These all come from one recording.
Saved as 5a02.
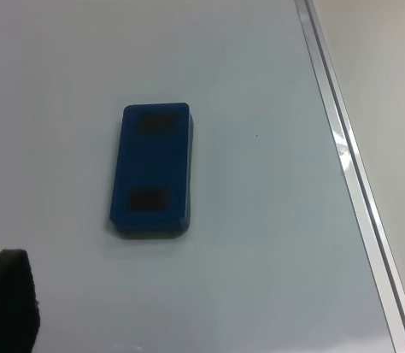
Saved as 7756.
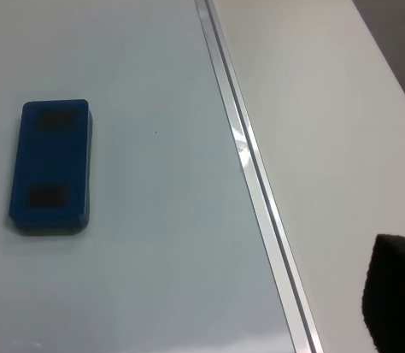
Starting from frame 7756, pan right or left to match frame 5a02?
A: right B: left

B: left

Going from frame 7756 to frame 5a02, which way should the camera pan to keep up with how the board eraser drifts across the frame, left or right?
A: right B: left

A: right

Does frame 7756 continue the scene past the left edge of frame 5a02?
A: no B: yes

A: no

